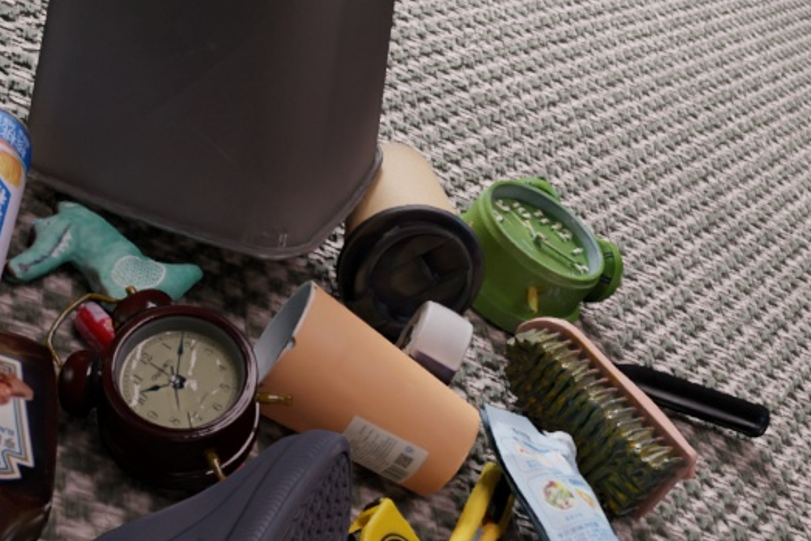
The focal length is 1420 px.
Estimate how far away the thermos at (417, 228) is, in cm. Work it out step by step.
Edges: (397, 142), (397, 339)
Real span across the line of sight ≈ 12.8 cm
Span in pixels = 339 − 142 = 197 px
Distance from the camera = focal length × real span / span in pixels = 1420 × 12.8 / 197 = 92.3 cm
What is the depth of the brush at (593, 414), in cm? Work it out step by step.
Edges: (518, 327), (662, 498)
Real span across the line of sight ≈ 14.5 cm
Span in pixels = √((662 − 518)² + (498 − 327)²) = 224 px
Distance from the camera = focal length × real span / span in pixels = 1420 × 14.5 / 224 = 91.9 cm
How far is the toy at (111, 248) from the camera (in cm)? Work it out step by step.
Edges: (28, 246), (202, 277)
Real span across the line of sight ≈ 9.7 cm
Span in pixels = √((202 − 28)² + (277 − 246)²) = 177 px
Distance from the camera = focal length × real span / span in pixels = 1420 × 9.7 / 177 = 77.8 cm
